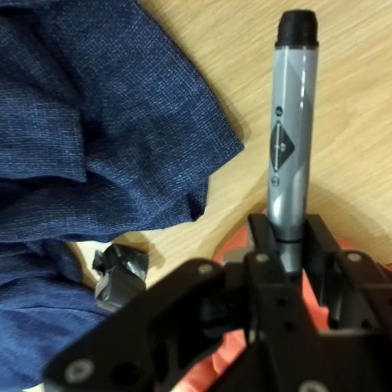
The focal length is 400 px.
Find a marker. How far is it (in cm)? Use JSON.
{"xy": [293, 125], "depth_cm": 14.0}
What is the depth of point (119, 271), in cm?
42.1
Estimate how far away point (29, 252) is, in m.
0.401
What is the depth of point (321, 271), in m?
0.139
